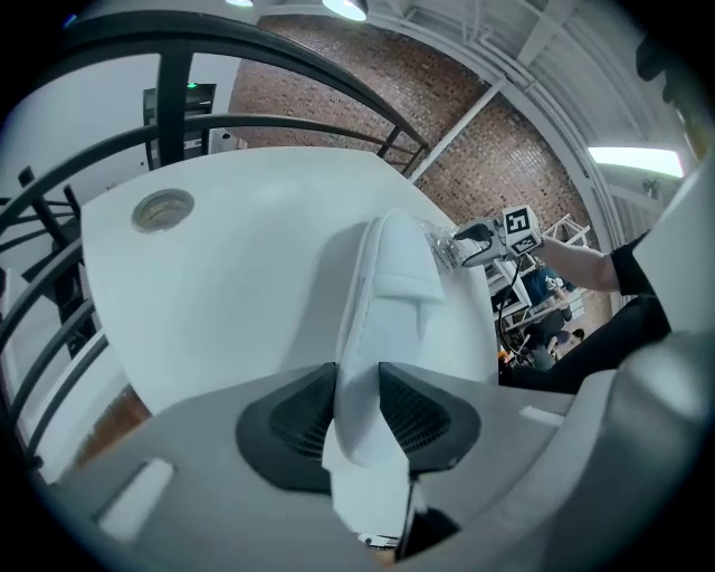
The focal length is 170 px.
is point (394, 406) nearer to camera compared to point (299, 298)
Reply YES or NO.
YES.

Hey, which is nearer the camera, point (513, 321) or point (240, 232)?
point (240, 232)

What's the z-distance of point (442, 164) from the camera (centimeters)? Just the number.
216.5

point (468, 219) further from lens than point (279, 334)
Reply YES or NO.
YES.

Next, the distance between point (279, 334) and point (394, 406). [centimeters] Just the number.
9.6

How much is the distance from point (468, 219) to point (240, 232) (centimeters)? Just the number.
320.2

